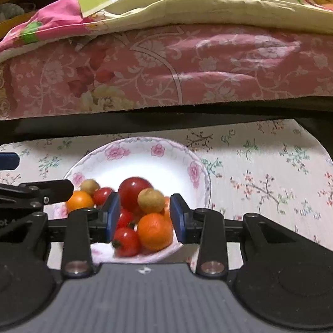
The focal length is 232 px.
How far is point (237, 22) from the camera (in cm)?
26.4
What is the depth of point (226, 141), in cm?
32.0
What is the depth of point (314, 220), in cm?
20.1
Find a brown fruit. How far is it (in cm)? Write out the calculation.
Pixel: (151, 200)
Opposite edges: (149, 187), (152, 213)
Apparent size = √((152 - 149)² + (213 - 187)²) = 26 px
Real size ≈ 2.5 cm
Distance = focal length · real size / apparent size = 232 · 2.5 / 26 = 22.3 cm
